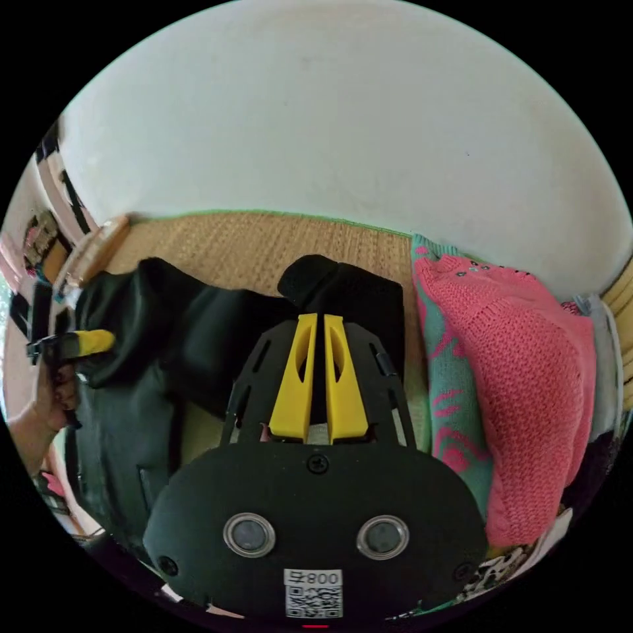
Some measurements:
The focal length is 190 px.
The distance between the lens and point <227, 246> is 42.5 centimetres.
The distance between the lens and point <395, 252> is 42.6 centimetres.
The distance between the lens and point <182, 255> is 42.4 centimetres.
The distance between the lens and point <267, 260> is 40.4 centimetres.
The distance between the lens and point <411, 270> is 40.1 centimetres.
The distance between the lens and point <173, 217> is 50.9 centimetres.
